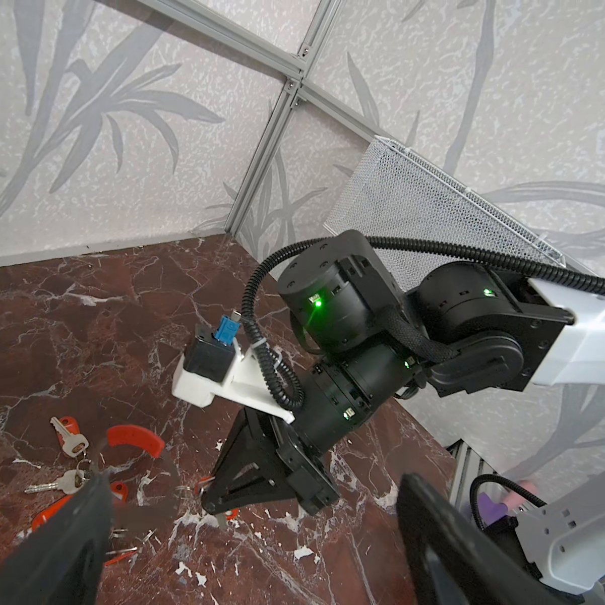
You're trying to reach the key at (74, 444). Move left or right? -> Looks like left.
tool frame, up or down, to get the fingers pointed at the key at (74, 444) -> Move down.
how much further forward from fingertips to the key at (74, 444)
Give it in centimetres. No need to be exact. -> Something like 22 cm.
